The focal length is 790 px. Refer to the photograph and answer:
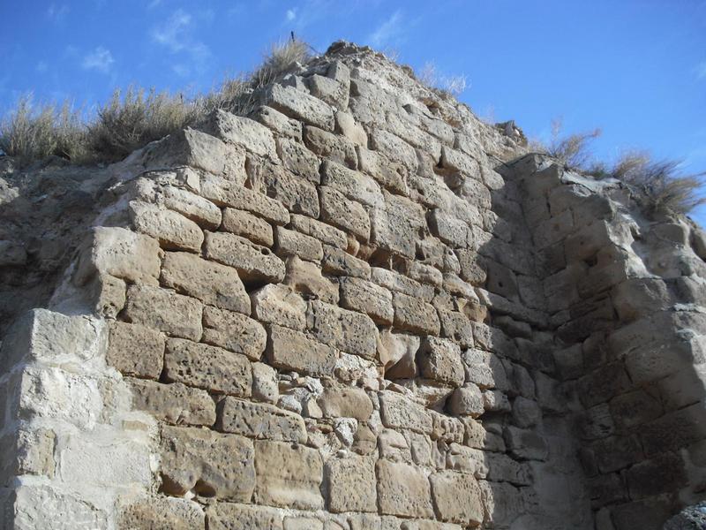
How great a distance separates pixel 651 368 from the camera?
506cm

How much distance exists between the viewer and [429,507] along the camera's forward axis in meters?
4.12

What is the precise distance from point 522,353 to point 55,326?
3.24 meters

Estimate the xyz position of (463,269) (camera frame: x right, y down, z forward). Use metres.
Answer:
(0.75, 0.03, 5.38)

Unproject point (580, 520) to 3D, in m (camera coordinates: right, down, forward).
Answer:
(1.43, 1.61, 4.96)

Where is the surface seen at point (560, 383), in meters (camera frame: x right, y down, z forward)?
(1.45, 0.83, 5.52)

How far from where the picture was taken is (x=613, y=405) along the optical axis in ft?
17.1

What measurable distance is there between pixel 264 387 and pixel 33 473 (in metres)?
1.19

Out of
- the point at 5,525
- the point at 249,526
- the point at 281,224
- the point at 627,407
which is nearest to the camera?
the point at 5,525

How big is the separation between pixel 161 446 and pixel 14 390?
62 centimetres

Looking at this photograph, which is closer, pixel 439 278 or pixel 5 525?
pixel 5 525

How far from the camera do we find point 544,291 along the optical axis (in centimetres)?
595

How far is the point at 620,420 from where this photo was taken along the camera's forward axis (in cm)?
514

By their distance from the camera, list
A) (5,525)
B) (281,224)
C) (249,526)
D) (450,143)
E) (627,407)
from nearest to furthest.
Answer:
(5,525) → (249,526) → (281,224) → (627,407) → (450,143)

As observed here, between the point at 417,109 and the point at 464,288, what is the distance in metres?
1.54

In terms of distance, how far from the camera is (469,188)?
234 inches

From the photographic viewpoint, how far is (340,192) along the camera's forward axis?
4.79 meters

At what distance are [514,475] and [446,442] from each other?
1.88 ft

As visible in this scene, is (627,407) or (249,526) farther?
(627,407)

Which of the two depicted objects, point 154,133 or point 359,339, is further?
point 154,133

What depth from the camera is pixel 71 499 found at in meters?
2.86

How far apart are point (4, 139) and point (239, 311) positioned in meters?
2.48

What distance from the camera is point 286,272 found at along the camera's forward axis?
13.8 ft
